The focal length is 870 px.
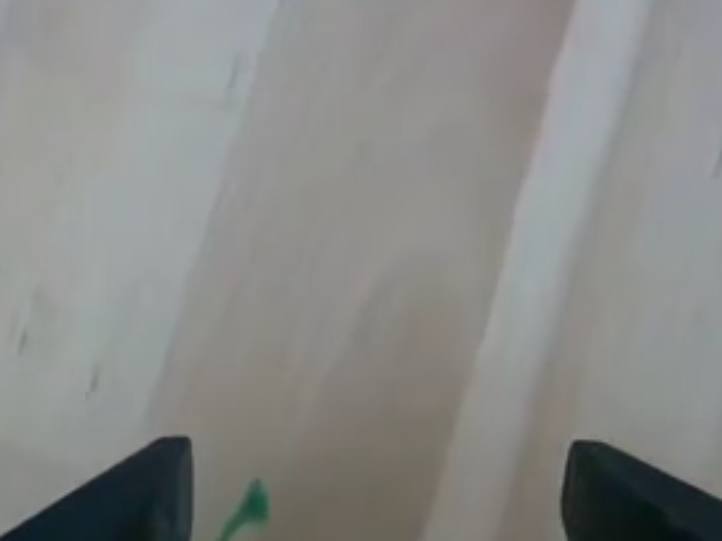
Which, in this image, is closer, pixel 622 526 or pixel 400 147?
pixel 622 526

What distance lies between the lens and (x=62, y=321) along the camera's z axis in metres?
0.140

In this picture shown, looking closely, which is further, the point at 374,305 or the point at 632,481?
the point at 374,305

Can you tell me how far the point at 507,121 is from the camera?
0.141m

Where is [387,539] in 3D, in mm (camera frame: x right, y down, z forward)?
(4, 41, 130)

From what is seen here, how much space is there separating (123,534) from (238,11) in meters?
0.100

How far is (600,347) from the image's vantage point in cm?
13.4

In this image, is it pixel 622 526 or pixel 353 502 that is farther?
pixel 353 502

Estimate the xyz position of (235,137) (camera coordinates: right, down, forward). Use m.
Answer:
(-0.021, -0.022, 0.144)

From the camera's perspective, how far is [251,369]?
0.137 metres

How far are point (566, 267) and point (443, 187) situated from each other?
0.90 inches

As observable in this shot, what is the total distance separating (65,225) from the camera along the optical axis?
143 millimetres

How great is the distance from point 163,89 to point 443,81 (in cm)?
4.7

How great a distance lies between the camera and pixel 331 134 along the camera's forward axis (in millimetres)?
143

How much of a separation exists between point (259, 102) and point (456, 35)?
0.111 ft

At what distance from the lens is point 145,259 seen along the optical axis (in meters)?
0.141

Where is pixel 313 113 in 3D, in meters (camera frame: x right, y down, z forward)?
(-0.008, -0.026, 0.143)

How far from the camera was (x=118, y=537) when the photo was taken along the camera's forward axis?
0.073m

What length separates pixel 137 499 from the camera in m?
0.081
